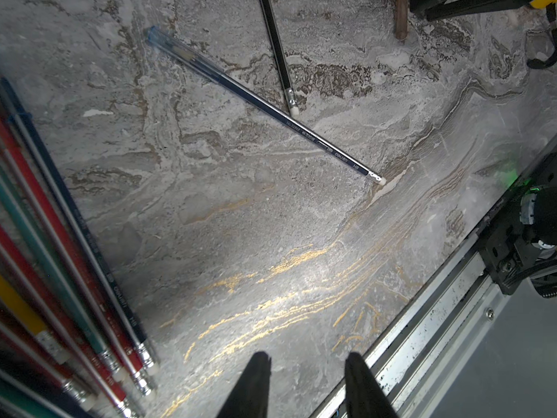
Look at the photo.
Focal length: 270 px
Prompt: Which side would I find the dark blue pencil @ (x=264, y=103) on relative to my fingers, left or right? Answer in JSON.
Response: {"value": "left"}

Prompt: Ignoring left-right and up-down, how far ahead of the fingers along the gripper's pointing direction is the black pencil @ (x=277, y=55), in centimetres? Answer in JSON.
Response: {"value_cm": 17.1}

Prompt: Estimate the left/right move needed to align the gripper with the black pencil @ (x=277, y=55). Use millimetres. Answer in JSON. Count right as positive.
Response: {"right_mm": -23}

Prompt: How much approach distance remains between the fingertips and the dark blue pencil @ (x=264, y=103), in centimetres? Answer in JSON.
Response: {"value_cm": 14.9}

